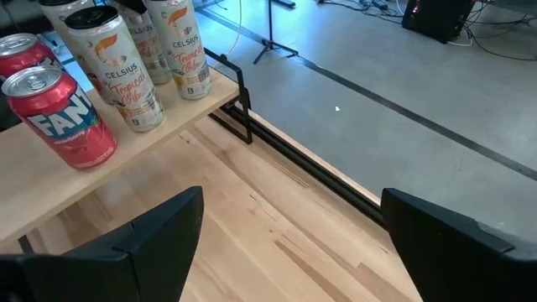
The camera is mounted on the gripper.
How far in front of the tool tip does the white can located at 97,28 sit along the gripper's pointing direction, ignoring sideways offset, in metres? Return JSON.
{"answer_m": 0.212}
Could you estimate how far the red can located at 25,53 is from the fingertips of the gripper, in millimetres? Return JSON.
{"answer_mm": 399}
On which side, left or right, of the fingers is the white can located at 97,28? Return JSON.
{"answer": "left"}
